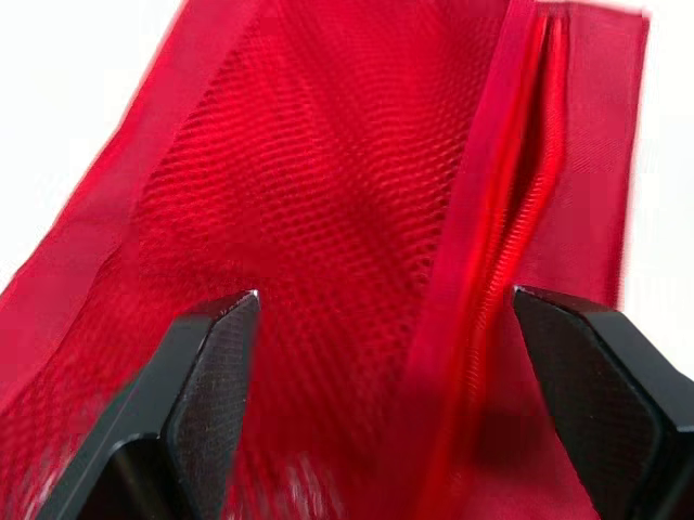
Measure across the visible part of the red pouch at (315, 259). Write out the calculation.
Physical span: about 16.6 cm
Endpoints: (29, 259), (619, 259)
Span in pixels = 619 - 29 = 590 px
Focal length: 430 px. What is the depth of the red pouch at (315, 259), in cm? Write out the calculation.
Distance from the camera = focal length * physical span / span in pixels = 430 * 16.6 / 590 = 12.1 cm
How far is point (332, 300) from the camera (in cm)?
10.7
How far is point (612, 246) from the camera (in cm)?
11.2
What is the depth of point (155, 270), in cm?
11.8
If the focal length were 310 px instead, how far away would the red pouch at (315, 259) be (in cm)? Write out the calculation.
Distance from the camera = focal length * physical span / span in pixels = 310 * 16.6 / 590 = 8.7 cm
